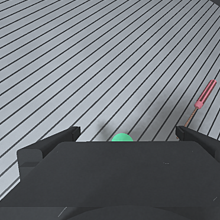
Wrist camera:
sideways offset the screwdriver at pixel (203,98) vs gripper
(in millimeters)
Right: 128 millimeters
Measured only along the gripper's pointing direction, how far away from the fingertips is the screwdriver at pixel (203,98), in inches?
Approximately 4.7 inches
